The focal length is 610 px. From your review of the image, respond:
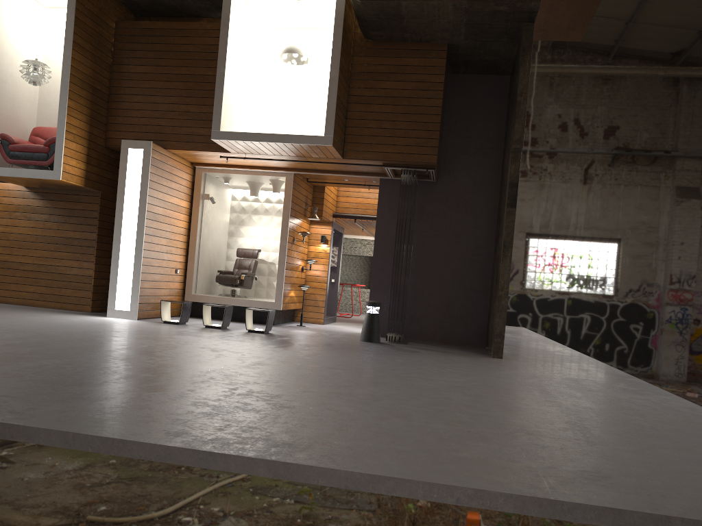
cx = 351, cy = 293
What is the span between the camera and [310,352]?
7925 millimetres

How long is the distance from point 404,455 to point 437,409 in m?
1.45

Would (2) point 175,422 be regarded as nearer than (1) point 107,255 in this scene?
Yes

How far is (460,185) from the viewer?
37.5 ft

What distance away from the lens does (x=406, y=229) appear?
34.6ft

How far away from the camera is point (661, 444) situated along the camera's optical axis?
4.24m

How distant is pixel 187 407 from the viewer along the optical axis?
408cm

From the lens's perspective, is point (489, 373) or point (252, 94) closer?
point (489, 373)

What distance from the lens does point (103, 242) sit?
11333 mm

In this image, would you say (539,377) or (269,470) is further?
(539,377)

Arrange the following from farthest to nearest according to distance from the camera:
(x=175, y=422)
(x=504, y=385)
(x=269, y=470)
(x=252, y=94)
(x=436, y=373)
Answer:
1. (x=252, y=94)
2. (x=436, y=373)
3. (x=504, y=385)
4. (x=175, y=422)
5. (x=269, y=470)

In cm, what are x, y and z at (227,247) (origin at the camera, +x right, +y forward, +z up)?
(-279, 1378, 104)

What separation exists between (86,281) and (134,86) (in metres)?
3.66

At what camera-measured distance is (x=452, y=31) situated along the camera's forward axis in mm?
9630

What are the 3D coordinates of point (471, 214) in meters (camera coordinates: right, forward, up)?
(2.26, 11.39, 1.48)

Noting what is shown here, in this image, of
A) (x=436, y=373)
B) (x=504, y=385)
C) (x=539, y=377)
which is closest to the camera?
(x=504, y=385)

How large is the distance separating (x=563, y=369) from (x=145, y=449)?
6.80 metres

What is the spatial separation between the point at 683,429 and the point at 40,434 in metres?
4.65

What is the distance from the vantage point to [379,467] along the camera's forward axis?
3.09 meters

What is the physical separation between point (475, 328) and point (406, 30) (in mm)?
5339

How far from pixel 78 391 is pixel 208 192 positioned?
8715mm

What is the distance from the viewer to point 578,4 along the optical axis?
523 inches

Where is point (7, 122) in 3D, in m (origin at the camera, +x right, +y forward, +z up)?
(-6.03, 10.65, 2.99)
